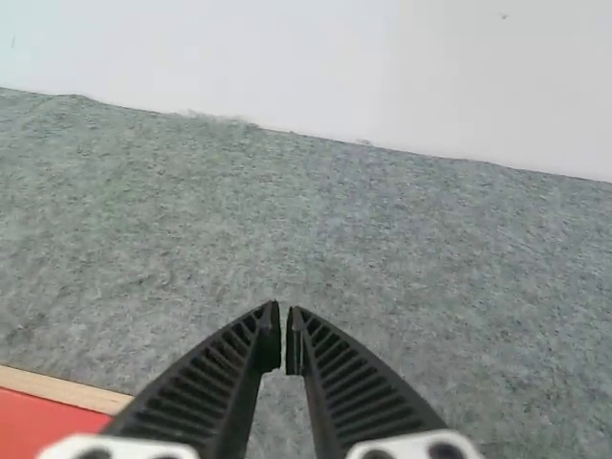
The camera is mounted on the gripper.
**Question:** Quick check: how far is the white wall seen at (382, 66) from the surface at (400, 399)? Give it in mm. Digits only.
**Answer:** 374

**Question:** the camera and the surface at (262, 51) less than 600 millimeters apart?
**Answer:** yes

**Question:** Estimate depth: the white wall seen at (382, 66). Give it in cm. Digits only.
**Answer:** 40.7

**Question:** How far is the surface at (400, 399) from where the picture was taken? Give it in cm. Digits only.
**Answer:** 8.6

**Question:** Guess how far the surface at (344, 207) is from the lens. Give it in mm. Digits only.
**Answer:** 374

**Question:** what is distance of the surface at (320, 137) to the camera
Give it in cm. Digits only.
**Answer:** 46.1

